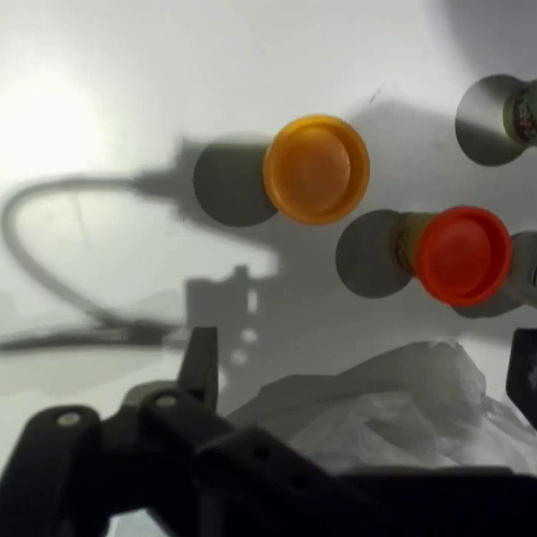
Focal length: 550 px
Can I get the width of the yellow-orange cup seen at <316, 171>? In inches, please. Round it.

About 2 in

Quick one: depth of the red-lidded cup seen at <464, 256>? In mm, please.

About 281 mm

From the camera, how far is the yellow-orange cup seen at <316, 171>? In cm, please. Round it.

About 26 cm

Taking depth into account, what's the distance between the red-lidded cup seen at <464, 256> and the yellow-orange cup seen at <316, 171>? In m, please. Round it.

About 0.09 m

